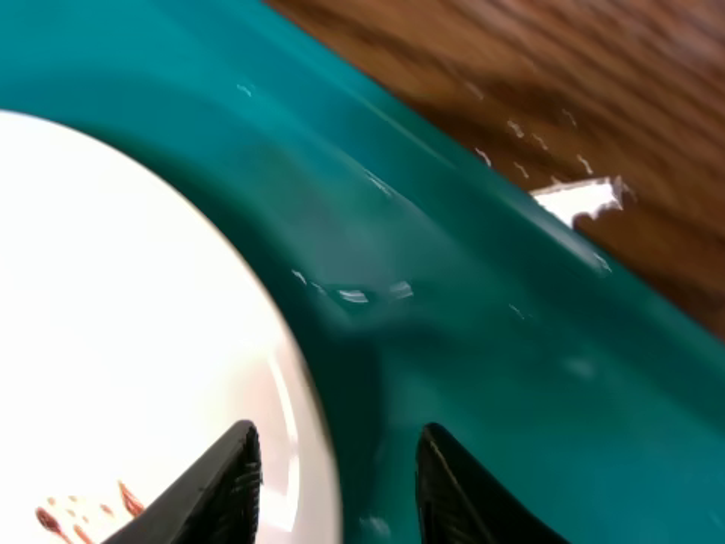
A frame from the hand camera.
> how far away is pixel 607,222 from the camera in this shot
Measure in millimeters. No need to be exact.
approx. 116 mm
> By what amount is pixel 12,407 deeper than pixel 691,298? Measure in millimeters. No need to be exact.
approx. 29 mm
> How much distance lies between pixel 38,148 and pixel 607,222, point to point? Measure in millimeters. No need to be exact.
approx. 145 mm
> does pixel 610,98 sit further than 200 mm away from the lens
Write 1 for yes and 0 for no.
0
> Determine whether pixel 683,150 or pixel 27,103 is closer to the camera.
pixel 683,150
